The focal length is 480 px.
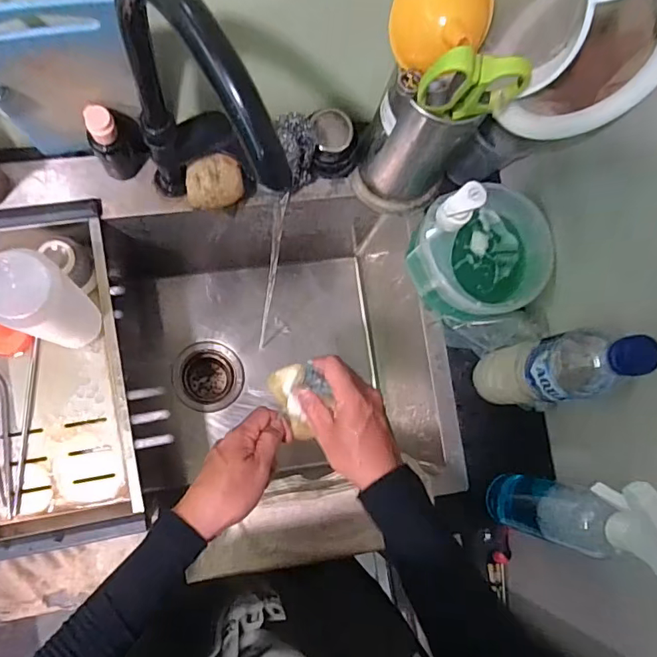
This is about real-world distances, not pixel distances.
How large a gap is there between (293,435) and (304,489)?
0.362ft

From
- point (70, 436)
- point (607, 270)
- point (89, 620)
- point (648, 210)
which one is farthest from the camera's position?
point (70, 436)

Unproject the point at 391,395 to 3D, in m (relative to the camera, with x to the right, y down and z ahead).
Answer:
(0.093, 0.106, 0.729)

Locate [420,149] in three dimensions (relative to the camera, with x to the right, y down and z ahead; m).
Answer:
(0.092, -0.179, 0.530)

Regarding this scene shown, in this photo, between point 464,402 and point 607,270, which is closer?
point 607,270

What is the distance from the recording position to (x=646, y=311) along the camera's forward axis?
45.4 cm

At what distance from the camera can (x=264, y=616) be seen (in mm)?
360

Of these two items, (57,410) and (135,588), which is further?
(57,410)

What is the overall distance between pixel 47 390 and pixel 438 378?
472mm

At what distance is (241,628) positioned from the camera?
13.65 inches

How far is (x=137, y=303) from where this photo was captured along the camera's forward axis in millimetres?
894

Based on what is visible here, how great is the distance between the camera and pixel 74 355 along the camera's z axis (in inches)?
22.08

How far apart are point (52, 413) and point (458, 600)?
57.4cm

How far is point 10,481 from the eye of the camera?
0.522 m

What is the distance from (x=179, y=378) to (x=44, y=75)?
1.362 feet

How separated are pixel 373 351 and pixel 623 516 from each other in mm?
438

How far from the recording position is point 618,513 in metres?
0.397

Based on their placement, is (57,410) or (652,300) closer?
(652,300)

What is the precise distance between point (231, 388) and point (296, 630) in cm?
45.1

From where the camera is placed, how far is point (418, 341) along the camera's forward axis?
609 mm

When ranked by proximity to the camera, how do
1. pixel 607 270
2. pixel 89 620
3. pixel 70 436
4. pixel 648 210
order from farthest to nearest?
pixel 70 436 > pixel 607 270 > pixel 648 210 > pixel 89 620

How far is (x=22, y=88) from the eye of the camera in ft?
1.430

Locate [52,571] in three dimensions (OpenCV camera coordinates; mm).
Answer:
(-299, 263, 470)
